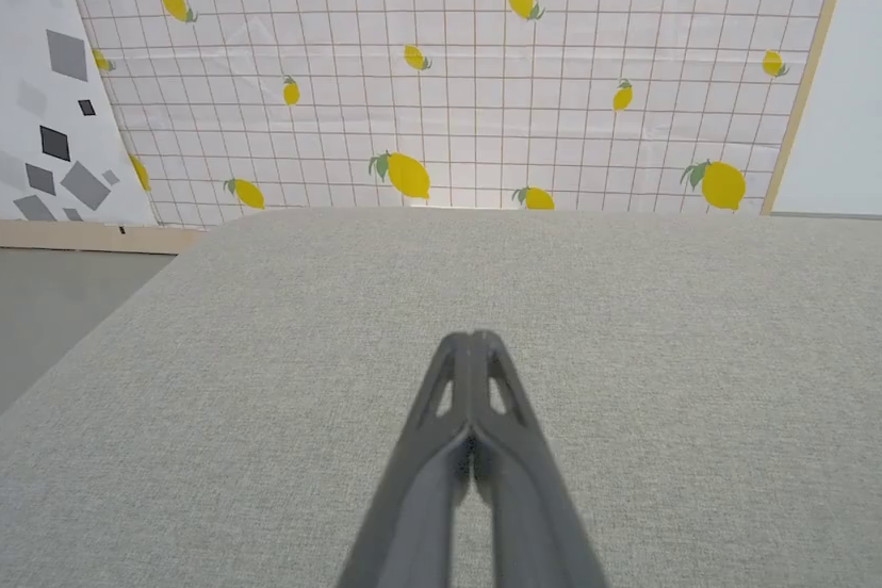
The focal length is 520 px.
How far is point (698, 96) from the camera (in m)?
0.886
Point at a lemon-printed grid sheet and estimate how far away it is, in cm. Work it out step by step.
Pixel: (522, 78)
Endpoints: (108, 87), (798, 87)
Size in pixels = 798 - 108 = 690 px
True size ~ 125.3 cm
Depth = focal length * true size / size in pixels = 520 * 125.3 / 690 = 94.4 cm
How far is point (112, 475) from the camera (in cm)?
27.0
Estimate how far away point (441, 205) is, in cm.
105.9
